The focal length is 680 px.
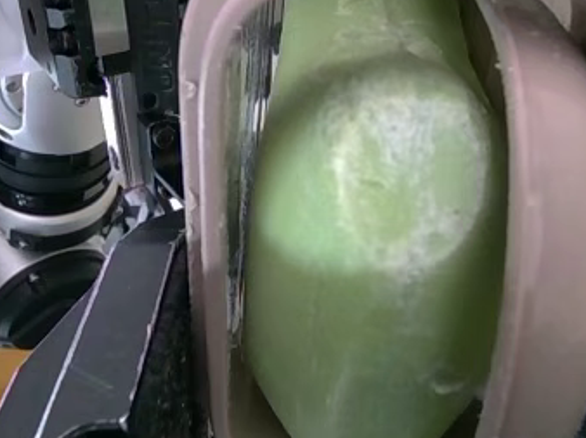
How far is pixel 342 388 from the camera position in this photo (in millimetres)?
60

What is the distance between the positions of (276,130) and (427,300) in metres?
0.021

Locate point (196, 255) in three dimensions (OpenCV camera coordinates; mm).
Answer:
(-9, 3, 65)

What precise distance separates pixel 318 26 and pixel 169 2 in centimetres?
8.0

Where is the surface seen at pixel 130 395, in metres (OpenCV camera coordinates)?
(-0.014, 0.016, 0.062)

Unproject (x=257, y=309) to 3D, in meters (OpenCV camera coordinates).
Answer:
(-0.003, 0.008, 0.065)

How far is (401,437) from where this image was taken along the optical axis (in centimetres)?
6.3

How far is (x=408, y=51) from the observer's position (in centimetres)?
6.1

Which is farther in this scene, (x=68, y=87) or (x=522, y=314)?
(x=68, y=87)

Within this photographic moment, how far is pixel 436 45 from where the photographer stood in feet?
0.204

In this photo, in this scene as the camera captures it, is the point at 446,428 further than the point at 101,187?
No

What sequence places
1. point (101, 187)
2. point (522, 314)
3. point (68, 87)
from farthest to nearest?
point (101, 187), point (68, 87), point (522, 314)

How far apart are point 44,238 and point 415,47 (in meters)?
0.280

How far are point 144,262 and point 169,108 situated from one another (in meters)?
0.081

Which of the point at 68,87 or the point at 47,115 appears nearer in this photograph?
the point at 68,87

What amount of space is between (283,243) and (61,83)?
10.0cm

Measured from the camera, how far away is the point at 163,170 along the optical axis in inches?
5.84

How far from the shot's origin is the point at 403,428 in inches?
2.48

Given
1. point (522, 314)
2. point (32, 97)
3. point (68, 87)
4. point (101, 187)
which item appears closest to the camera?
point (522, 314)

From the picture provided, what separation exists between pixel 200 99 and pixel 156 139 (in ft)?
0.294

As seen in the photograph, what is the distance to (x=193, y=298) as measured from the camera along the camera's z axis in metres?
0.069

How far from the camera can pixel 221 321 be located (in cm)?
6.7

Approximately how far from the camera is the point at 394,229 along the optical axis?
57 millimetres
